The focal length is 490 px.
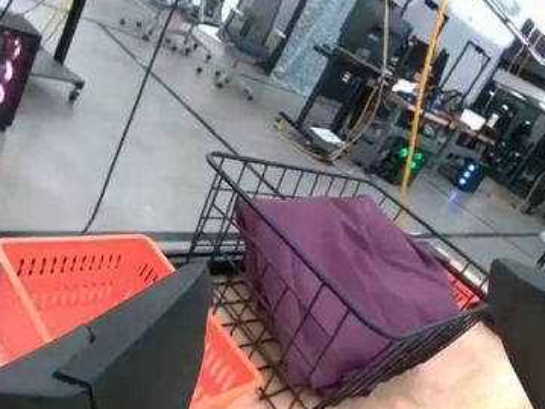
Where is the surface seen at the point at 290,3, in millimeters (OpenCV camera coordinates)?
(182, -1964, 4750)

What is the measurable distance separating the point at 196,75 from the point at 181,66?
16.1 centimetres

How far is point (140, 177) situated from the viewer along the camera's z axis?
7.564ft

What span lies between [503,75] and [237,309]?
493.2 cm

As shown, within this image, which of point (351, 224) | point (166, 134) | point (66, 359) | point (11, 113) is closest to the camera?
point (66, 359)

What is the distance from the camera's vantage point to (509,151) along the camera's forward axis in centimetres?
476.2

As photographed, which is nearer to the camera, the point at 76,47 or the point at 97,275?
the point at 97,275

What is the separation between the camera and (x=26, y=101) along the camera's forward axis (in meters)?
2.45

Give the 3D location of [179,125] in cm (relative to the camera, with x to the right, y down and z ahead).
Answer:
(-57.6, -49.7, 312.1)

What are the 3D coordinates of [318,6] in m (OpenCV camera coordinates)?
(0.442, -1.900, 4.650)

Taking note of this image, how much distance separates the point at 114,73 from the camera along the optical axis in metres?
3.35

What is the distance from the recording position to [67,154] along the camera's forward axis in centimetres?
220.1

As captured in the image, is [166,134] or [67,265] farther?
[166,134]

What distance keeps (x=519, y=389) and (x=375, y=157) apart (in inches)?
130.73

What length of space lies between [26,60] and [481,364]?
80.80 inches

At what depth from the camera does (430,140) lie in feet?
15.10

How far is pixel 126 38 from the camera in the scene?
395.4 centimetres

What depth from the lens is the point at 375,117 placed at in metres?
3.83

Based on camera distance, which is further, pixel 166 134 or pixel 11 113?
pixel 166 134

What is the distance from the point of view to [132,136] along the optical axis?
265.8 cm

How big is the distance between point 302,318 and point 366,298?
0.07 m

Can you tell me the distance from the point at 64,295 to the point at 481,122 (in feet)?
15.69

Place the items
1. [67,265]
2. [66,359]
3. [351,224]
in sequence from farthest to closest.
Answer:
[351,224]
[67,265]
[66,359]
